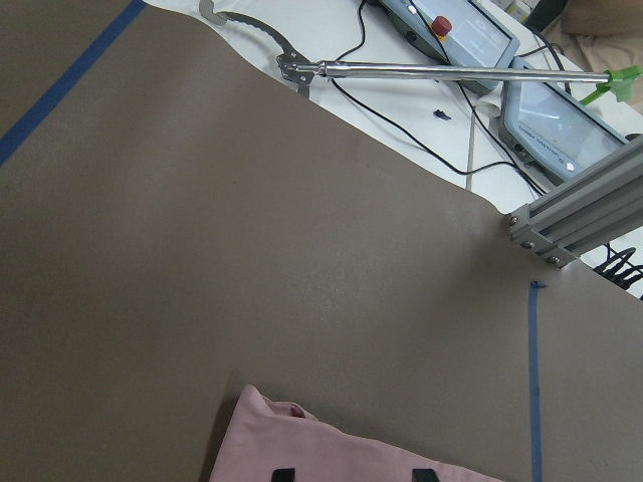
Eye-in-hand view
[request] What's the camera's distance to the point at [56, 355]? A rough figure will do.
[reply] 228 millimetres.
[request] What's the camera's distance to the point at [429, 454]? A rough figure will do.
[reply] 300 millimetres.
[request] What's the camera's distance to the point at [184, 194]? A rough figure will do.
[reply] 300 millimetres.
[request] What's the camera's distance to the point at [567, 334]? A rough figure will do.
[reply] 419 millimetres.
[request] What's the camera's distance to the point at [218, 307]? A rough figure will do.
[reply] 277 millimetres.
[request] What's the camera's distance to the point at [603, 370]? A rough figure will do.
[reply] 421 millimetres.
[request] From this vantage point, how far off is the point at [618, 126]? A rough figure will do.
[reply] 952 millimetres.
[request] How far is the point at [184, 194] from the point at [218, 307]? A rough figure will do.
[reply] 78 millimetres.
